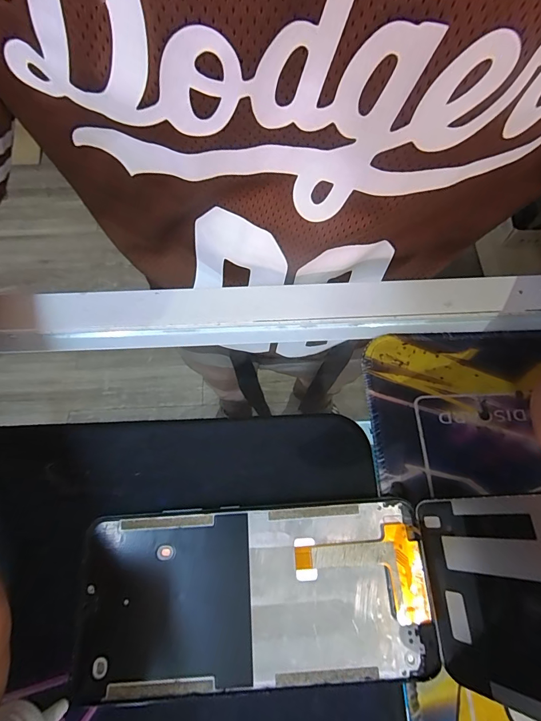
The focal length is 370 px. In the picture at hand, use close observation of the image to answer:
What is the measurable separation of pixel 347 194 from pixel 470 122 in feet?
0.196

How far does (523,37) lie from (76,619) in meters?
0.289

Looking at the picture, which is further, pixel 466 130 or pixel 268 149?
pixel 268 149

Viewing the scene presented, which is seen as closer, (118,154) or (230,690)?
(230,690)

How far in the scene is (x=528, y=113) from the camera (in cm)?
15.5

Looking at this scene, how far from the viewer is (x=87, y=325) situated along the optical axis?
232 mm

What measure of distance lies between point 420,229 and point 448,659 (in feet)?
0.731

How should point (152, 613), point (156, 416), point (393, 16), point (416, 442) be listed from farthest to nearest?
point (156, 416)
point (416, 442)
point (152, 613)
point (393, 16)

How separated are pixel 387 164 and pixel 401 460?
14.8 centimetres

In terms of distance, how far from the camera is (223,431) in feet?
0.675

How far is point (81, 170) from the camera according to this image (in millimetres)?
240

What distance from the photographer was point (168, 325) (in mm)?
232

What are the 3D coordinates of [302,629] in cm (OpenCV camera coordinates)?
(1.4, 12.1, 16.7)

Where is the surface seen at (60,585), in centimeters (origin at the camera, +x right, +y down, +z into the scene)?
(-9.9, 10.6, 17.5)

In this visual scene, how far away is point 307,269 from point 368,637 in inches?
7.82

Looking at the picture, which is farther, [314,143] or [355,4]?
[314,143]

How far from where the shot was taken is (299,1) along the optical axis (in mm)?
123

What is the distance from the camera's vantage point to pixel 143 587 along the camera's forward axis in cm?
17.3

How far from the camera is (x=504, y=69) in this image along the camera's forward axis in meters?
0.135

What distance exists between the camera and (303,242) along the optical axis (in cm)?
22.3

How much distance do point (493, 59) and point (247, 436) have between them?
7.49 inches

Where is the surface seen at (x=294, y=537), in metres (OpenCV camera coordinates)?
(0.012, 0.086, 0.181)

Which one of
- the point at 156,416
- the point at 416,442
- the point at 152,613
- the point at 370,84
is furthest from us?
the point at 156,416
